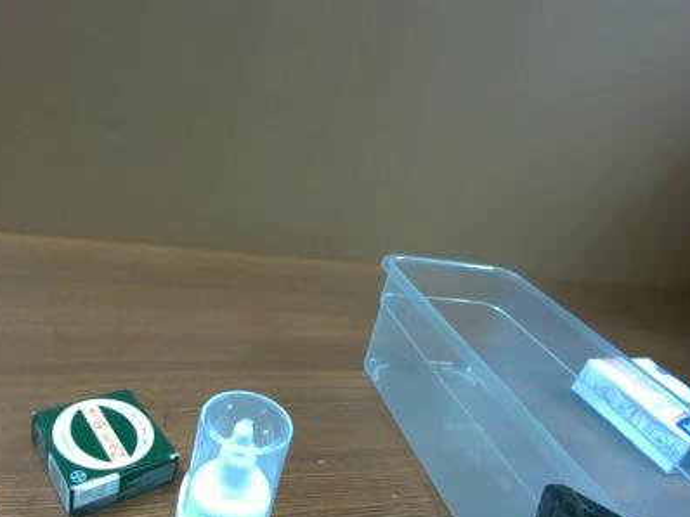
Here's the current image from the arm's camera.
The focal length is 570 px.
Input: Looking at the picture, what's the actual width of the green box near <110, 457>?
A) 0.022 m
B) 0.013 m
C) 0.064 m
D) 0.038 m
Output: C) 0.064 m
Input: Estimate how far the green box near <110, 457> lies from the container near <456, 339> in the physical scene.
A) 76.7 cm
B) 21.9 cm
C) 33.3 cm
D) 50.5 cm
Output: B) 21.9 cm
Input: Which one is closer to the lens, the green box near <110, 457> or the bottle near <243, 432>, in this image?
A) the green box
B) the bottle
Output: B) the bottle
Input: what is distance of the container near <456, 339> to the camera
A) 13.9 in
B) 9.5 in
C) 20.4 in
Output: A) 13.9 in
